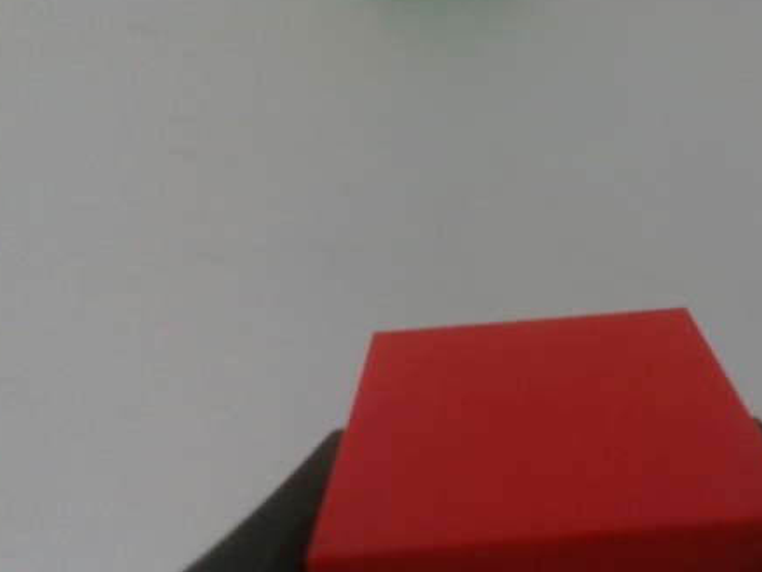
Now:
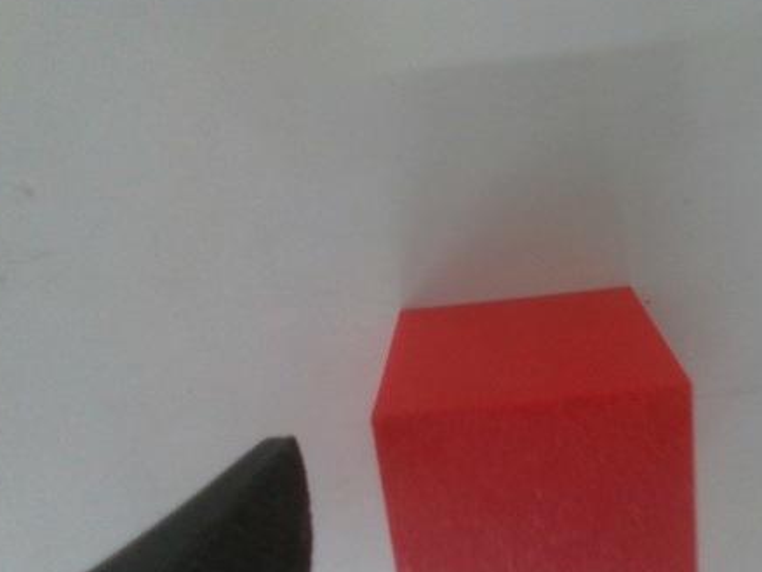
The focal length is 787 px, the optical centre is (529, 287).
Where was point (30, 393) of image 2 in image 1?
out of view
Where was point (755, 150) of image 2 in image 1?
out of view
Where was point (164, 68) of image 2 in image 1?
out of view
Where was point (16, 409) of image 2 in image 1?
out of view
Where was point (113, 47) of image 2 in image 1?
out of view
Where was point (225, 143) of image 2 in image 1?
out of view
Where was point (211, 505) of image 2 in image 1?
on the gripper
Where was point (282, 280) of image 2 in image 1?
out of view
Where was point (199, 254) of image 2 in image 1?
out of view
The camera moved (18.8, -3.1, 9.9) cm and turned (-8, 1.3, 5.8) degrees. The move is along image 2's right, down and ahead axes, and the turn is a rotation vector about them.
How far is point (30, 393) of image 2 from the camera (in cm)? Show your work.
Match in image 1: out of view, so can't triangulate
Estimated depth: about 16.3 cm
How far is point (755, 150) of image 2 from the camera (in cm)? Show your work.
Match in image 1: out of view, so can't triangulate
Estimated depth: about 16.0 cm
